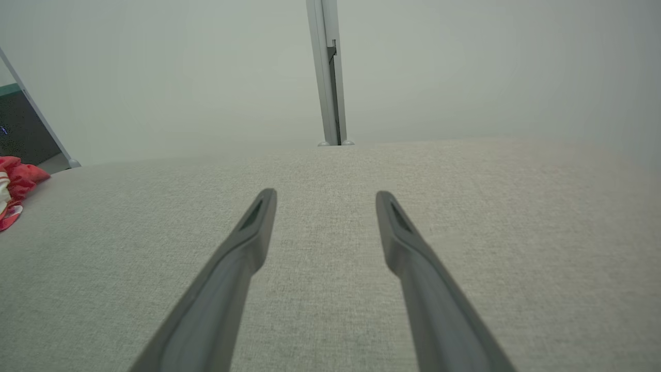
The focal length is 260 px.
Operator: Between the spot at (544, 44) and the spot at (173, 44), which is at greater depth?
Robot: the spot at (173, 44)
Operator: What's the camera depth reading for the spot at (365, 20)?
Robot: 56.1 cm
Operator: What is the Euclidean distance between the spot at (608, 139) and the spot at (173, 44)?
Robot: 113.8 cm
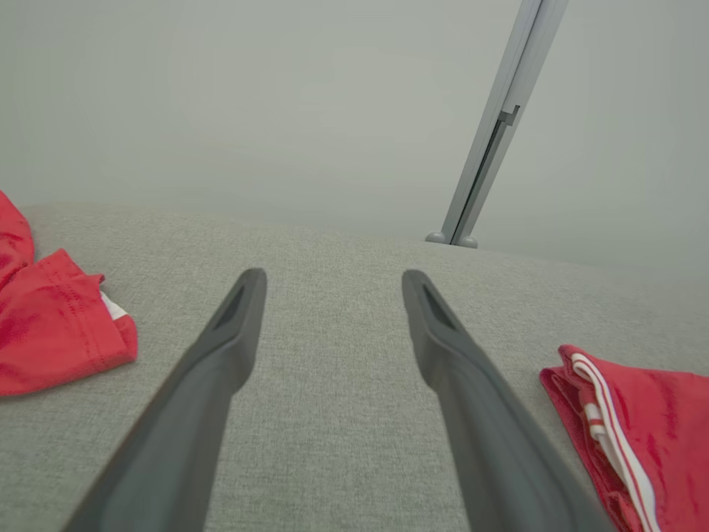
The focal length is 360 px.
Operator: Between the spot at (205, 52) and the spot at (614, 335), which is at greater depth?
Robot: the spot at (205, 52)
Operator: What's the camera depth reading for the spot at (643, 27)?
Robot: 54.9 cm
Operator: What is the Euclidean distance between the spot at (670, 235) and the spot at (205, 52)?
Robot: 96.7 cm
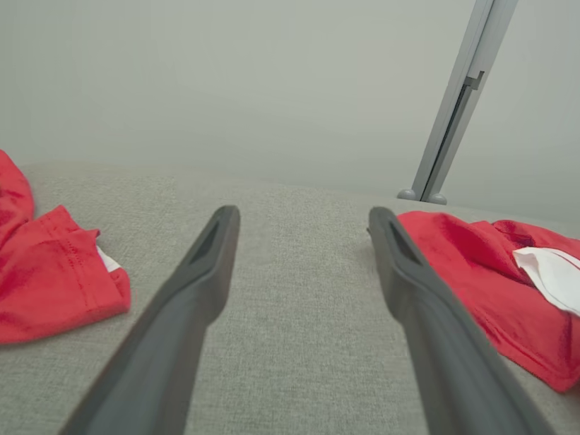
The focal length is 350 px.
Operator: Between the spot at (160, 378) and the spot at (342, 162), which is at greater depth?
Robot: the spot at (342, 162)
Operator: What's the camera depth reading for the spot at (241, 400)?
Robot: 19.6 cm
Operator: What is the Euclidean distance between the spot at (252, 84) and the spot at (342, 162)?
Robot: 23.4 cm
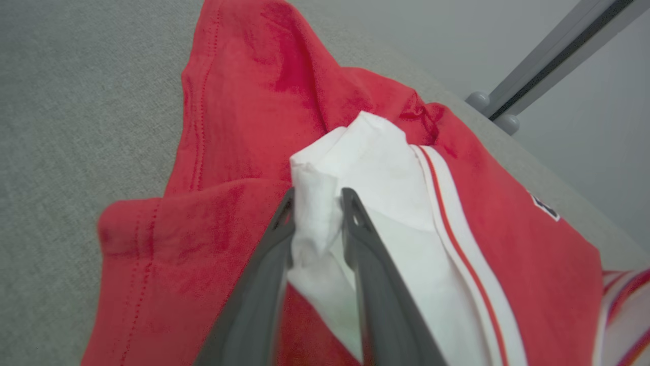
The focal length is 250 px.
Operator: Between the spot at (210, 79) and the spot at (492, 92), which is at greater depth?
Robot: the spot at (492, 92)
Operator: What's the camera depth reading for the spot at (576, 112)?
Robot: 38.9 cm
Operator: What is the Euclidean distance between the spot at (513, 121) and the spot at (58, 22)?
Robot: 61.7 cm
